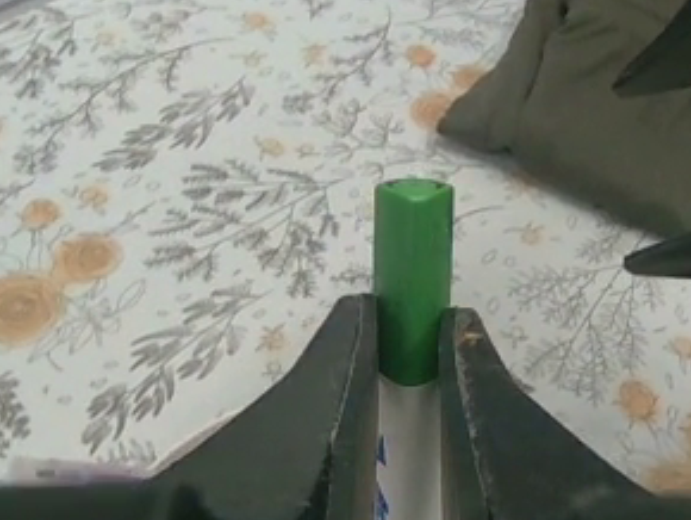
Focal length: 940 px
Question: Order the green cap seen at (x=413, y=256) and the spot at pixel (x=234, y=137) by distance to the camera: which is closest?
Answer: The green cap seen at (x=413, y=256).

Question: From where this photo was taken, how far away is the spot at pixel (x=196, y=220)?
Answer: Approx. 481 mm.

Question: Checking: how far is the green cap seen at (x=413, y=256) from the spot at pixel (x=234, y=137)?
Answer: Approx. 394 mm.

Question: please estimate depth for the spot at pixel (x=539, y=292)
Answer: Approx. 472 mm.

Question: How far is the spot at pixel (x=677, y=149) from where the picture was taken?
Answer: Approx. 516 mm.

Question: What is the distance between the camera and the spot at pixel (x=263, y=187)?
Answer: Approx. 501 mm.

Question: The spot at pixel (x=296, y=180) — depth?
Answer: Approx. 507 mm.

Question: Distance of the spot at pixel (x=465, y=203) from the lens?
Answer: Approx. 507 mm.

